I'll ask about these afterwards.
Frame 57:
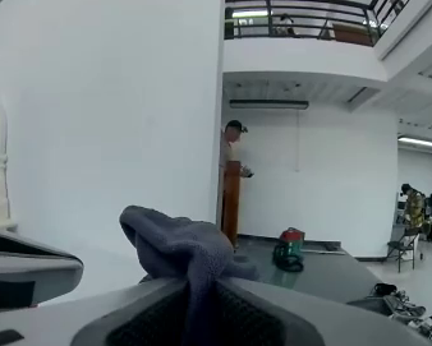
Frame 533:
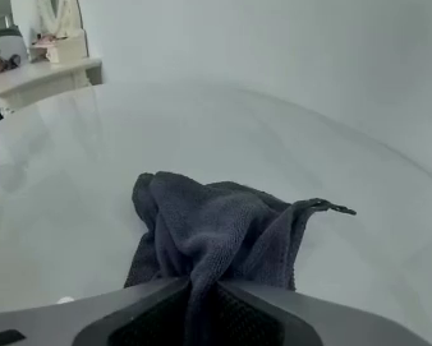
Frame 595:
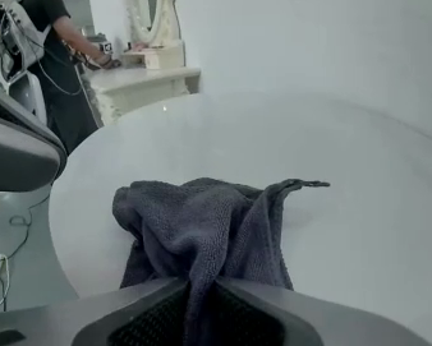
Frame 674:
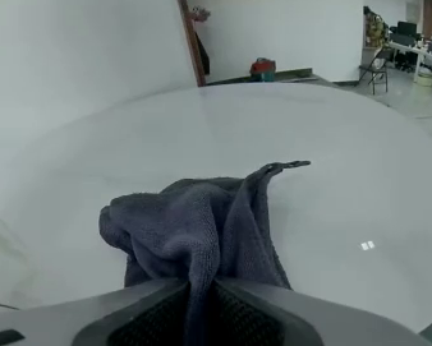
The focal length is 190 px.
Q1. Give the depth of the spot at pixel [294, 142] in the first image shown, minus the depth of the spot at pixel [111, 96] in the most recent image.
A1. 2.63 meters

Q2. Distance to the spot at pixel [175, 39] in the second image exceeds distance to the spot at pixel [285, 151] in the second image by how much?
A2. 0.22 meters

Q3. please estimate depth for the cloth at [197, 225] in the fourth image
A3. 0.11 meters

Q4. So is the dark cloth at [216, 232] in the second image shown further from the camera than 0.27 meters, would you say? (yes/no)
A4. No

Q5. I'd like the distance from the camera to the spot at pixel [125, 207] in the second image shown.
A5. 0.15 meters

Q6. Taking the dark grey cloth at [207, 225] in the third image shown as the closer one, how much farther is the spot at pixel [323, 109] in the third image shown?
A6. 0.27 meters

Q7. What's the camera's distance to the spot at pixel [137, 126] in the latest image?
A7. 0.33 meters

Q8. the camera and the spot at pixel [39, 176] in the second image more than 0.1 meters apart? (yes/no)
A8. Yes

